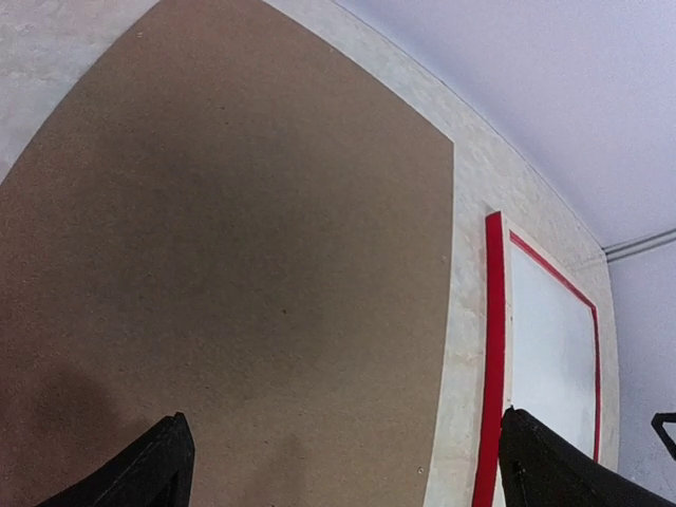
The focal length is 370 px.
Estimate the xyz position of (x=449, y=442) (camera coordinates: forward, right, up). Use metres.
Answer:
(0.256, 0.085, -0.145)

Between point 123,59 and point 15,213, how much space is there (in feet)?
0.378

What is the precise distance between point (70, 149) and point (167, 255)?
79mm

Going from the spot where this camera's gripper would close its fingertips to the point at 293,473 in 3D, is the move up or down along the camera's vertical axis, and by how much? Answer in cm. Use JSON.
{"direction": "down", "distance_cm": 6.7}

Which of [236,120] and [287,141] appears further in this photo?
[287,141]

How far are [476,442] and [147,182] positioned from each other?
309 millimetres

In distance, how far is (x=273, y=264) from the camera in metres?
0.208

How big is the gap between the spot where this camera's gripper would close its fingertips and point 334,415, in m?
0.116

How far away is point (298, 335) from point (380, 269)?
0.081 metres

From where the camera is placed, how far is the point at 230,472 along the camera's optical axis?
0.518 feet

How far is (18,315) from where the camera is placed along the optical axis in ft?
0.396

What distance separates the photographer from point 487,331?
32.3 centimetres

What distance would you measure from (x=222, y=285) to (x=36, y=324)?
0.097 meters

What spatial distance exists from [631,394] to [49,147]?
975mm

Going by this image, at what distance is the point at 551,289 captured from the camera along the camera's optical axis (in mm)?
426

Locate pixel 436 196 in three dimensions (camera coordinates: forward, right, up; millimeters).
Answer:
(324, 87, 51)

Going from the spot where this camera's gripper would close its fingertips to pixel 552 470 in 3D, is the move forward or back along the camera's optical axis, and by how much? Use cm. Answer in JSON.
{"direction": "back", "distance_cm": 3.2}

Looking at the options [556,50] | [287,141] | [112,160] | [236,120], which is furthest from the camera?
[556,50]

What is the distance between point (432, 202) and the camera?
12.50 inches

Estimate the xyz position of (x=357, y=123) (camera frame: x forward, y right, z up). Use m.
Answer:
(0.290, 0.015, 0.106)

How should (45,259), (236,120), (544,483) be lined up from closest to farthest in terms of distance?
(544,483)
(45,259)
(236,120)

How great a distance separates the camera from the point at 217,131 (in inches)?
8.26

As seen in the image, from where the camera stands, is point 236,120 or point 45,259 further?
point 236,120

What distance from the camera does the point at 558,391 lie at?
1.262ft

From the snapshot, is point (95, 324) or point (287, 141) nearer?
point (95, 324)

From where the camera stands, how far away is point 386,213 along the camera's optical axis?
276 mm

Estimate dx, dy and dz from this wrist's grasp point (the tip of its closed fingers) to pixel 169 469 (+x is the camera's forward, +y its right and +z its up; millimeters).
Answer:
(-15, -46, -6)
